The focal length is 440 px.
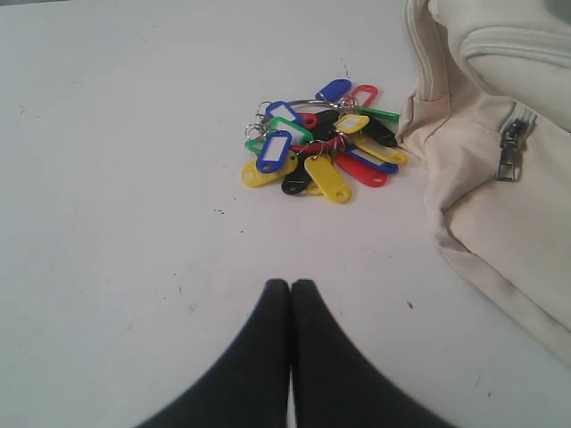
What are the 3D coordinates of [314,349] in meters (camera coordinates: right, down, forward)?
(0.006, 0.029, 0.082)

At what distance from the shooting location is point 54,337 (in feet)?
0.834

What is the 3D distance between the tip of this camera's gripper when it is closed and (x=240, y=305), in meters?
0.151

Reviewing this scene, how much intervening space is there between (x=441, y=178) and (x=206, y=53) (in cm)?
32.6

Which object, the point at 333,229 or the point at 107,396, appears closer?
the point at 107,396

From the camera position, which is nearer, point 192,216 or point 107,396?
point 107,396

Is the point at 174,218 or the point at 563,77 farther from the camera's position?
the point at 174,218

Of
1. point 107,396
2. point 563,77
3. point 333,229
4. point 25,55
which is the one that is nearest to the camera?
point 563,77

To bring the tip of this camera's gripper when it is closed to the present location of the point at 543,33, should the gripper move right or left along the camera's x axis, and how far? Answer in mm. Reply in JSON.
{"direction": "right", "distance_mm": 97}

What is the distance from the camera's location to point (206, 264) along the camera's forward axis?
0.946 feet

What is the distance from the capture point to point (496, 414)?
21.4cm

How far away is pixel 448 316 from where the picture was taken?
9.98 inches

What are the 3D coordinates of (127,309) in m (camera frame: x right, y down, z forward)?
(-0.094, 0.069, 0.265)

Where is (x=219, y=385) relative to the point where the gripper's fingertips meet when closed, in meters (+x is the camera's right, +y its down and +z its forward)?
(-0.012, -0.002, -0.050)

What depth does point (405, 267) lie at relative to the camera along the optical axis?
0.280m

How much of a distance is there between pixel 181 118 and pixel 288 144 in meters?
0.128

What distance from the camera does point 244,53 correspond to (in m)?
0.510

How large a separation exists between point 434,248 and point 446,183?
0.146ft

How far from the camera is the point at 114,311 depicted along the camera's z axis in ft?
0.870

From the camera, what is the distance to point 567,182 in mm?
266

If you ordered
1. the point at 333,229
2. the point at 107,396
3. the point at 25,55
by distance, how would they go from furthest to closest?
1. the point at 25,55
2. the point at 333,229
3. the point at 107,396

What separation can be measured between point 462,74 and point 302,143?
12.8 centimetres

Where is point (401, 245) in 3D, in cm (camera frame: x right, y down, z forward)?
(7.8, 3.4, 29.3)

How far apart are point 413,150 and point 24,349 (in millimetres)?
300

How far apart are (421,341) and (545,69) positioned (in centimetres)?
15.0

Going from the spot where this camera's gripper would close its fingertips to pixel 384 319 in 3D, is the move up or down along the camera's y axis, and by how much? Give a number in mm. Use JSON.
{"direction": "down", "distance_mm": 40}

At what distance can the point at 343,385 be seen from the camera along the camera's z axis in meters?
0.070
